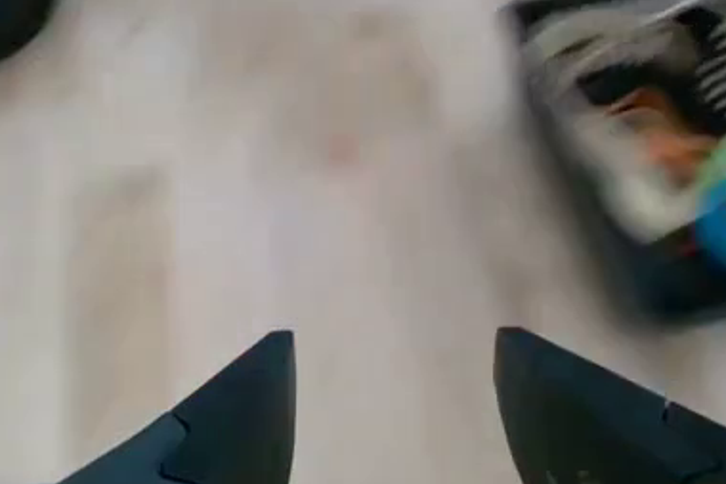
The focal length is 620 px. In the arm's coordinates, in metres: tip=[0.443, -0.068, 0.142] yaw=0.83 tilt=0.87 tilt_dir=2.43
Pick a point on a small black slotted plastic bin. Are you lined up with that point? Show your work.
Small black slotted plastic bin: pixel (669, 289)
Going straight down, the gripper lands at: (375, 480)
Offset right in the image ≈ 0.097 m
Offset up in the image ≈ 0.049 m
Image right, in the arm's axes = (cos(yaw), sin(yaw)) = (cos(0.83), sin(0.83)) = (0.675, 0.738)
Image up, in the arm's axes = (-sin(yaw), cos(yaw)) = (-0.738, 0.675)
Move = offset right · image right + offset up · image up = 0.097 · (0.675, 0.738) + 0.049 · (-0.738, 0.675) = (0.029, 0.105) m
New position = tip + move = (0.443, -0.068) + (0.029, 0.105) = (0.472, 0.037) m
Length of the move = √(0.029² + 0.105²) = 0.109 m
Lined up (within 0.02 m)? 0.109 ≥ 0.02, so no
